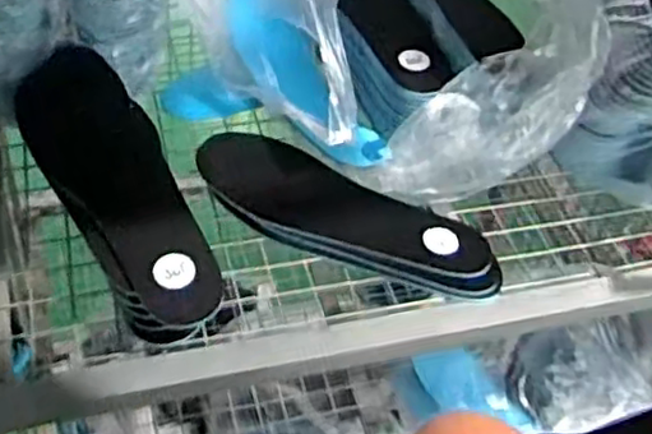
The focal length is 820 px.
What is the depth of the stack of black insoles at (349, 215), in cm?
67.1
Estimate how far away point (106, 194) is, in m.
0.572
